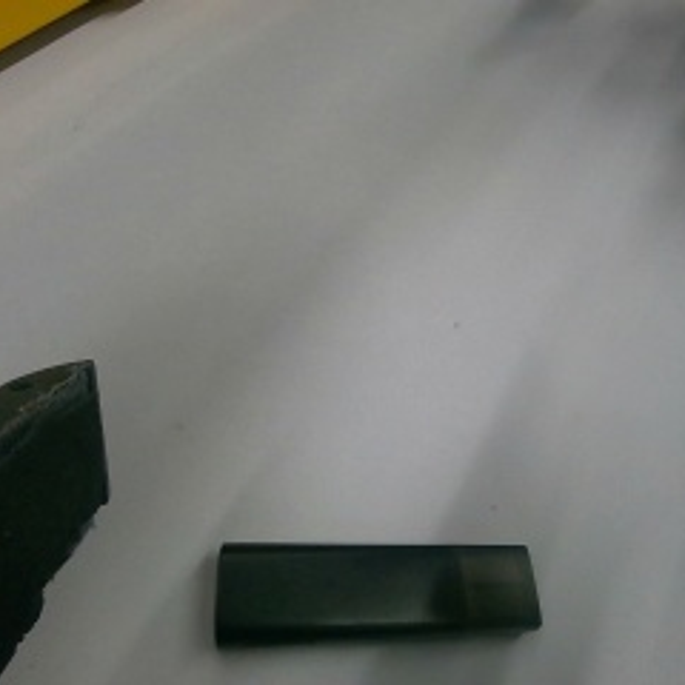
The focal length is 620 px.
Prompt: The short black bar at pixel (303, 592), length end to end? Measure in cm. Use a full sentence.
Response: Based on the photo, the length of the short black bar at pixel (303, 592) is estimated at 6.1 centimeters.

